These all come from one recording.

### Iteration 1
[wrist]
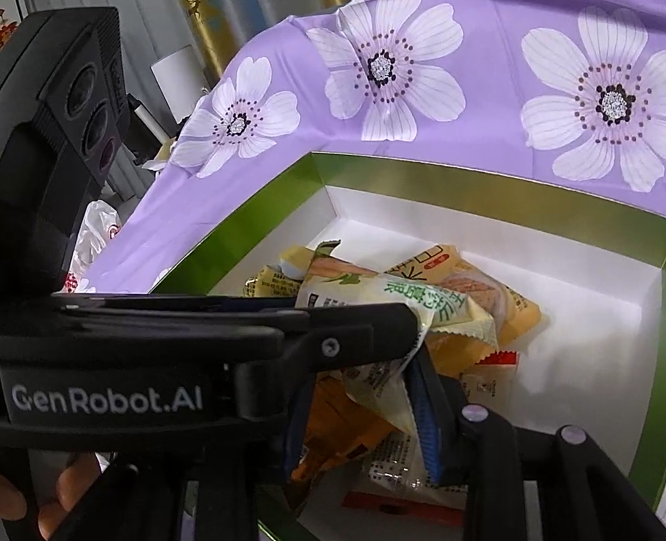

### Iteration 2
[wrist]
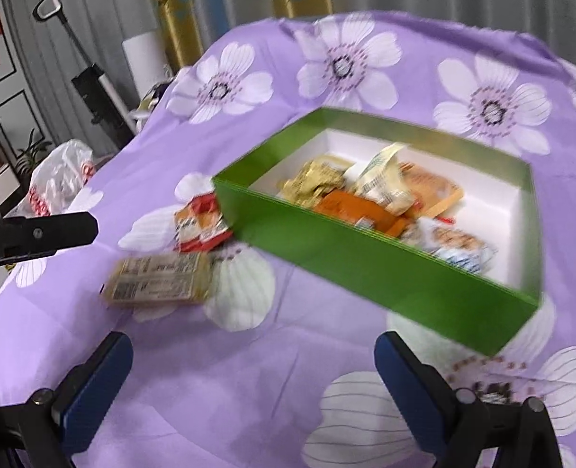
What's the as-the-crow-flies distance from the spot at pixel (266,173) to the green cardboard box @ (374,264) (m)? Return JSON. {"value_m": 0.163}
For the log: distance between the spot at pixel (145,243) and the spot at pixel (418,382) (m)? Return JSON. {"value_m": 0.299}
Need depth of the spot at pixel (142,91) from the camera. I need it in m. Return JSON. {"value_m": 0.977}
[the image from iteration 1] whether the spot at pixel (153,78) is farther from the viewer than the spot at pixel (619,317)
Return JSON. {"value": true}
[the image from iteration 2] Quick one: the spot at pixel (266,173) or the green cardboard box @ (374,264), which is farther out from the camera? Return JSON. {"value": "spot at pixel (266,173)"}
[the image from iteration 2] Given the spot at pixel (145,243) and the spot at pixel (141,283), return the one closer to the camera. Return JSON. {"value": "spot at pixel (141,283)"}
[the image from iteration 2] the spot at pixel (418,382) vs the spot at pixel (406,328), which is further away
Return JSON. {"value": "spot at pixel (406,328)"}
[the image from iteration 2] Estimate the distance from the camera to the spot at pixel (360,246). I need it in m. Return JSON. {"value_m": 0.182}
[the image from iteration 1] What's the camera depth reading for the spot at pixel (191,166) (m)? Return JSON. {"value_m": 0.504}
